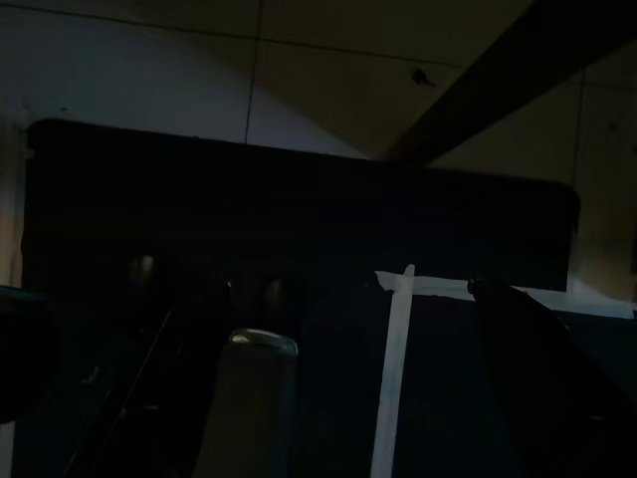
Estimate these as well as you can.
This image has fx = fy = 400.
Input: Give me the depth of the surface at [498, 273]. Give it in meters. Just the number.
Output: 0.689
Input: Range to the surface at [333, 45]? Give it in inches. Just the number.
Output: 27.5
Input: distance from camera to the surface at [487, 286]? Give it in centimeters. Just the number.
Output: 10.3
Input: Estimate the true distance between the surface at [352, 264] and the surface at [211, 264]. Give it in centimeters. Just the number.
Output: 23.1
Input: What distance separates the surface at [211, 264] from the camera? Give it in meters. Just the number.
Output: 0.661
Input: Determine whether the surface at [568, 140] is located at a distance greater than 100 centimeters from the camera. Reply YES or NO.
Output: NO.
